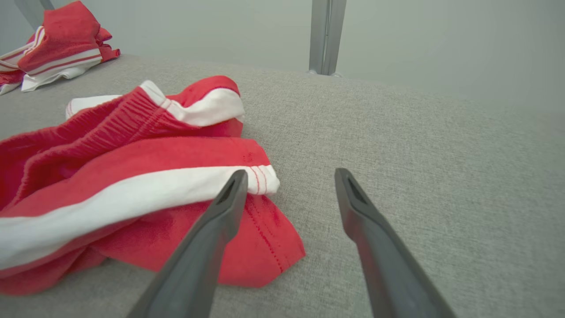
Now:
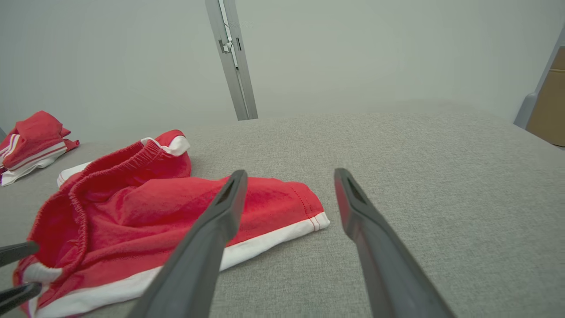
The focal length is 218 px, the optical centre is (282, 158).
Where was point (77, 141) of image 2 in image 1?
[117, 50]
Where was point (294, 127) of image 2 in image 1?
[419, 117]
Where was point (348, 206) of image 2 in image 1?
on the gripper
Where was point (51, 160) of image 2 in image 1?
[80, 70]
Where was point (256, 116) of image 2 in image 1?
[333, 68]
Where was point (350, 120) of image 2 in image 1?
[518, 135]
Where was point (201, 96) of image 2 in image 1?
[273, 23]
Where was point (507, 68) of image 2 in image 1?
out of view
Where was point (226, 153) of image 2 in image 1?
[305, 136]
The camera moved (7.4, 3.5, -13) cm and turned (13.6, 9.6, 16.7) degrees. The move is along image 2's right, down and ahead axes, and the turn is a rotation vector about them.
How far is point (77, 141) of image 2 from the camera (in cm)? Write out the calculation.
Same point in image 1: (117, 50)
Lens distortion: too large to triangulate
Estimated depth ~ 48.9 cm
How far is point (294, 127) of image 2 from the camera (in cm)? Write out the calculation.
Same point in image 1: (419, 117)
Lens distortion: small
Corrected for the turn = (419, 117) rotated by (-13.6, -9.6, -16.7) degrees = (361, 141)
Disparity in x = 361 - 294 = 67 px
Pixels from centre = 361 - 282 = 79 px
Depth = (focal length * move right - pixels from centre * move ahead) / disparity = (218 * 7.4 - 79 * (-13)) / 67 = (1613.2 - (-1027)) / 67 = 2640.2 / 67 = 39.4 cm
